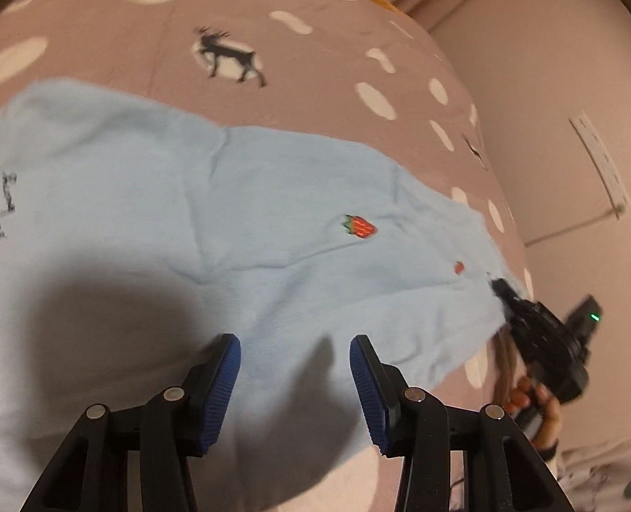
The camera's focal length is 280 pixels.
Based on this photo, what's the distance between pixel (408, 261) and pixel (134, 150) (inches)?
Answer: About 7.4 inches.
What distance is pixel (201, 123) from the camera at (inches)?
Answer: About 5.5 inches.
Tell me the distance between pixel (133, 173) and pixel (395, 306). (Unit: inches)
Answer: About 6.6 inches.
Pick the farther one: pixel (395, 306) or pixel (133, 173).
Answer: Pixel (395, 306).
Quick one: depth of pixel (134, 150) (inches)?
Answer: About 4.3 inches.
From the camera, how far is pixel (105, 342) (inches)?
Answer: About 3.1 inches.
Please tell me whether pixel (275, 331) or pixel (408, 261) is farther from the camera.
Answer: Pixel (408, 261).
